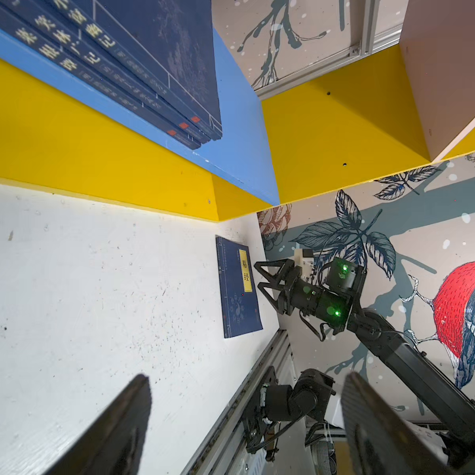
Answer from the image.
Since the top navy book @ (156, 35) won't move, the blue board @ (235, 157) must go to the left in the image to meet it.
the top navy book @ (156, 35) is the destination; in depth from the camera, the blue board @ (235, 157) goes closer
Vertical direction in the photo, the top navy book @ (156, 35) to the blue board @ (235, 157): down.
